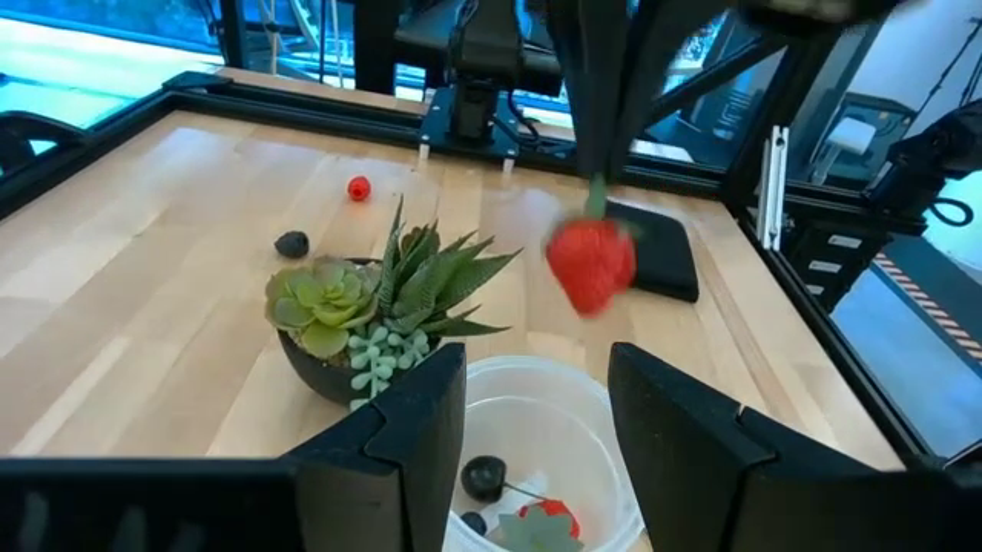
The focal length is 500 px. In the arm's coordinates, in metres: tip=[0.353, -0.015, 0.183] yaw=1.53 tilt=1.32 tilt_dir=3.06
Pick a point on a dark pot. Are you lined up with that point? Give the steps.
Dark pot: at (318, 373)
Spot straight below the gripper: below the image
Error right in the image ~ -0.089 m
Error up in the image ~ 0.127 m
Image right, in the arm's axes = (cos(yaw), sin(yaw)) = (cos(1.53), sin(1.53)) = (0.041, 0.999)
Image up, in the arm's axes = (-sin(yaw), cos(yaw)) = (-0.999, 0.041)
Move = error right * image right + error up * image up = -0.089 * (0.041, 0.999) + 0.127 * (-0.999, 0.041) = (-0.131, -0.084) m
Goal = tip + move = (0.353, -0.015) + (-0.131, -0.084) = (0.222, -0.099) m
Length of the move = sqrt((-0.131)**2 + (-0.084)**2) = 0.156 m
Lined up (within 0.02 m)? 0.156 >= 0.02, so no
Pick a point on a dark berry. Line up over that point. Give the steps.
Dark berry: at (484, 476)
Spot straight below the gripper: below the image
Error right in the image ~ 0.014 m
Error up in the image ~ 0.086 m
Image right, in the arm's axes = (cos(yaw), sin(yaw)) = (cos(1.53), sin(1.53)) = (0.041, 0.999)
Image up, in the arm's axes = (-sin(yaw), cos(yaw)) = (-0.999, 0.041)
Move = error right * image right + error up * image up = 0.014 * (0.041, 0.999) + 0.086 * (-0.999, 0.041) = (-0.085, 0.018) m
Goal = tip + move = (0.353, -0.015) + (-0.085, 0.018) = (0.268, 0.003) m
Length of the move = sqrt((-0.085)**2 + 0.018**2) = 0.087 m
Lined up to begin with (within 0.02 m)? 0.087 >= 0.02, so no
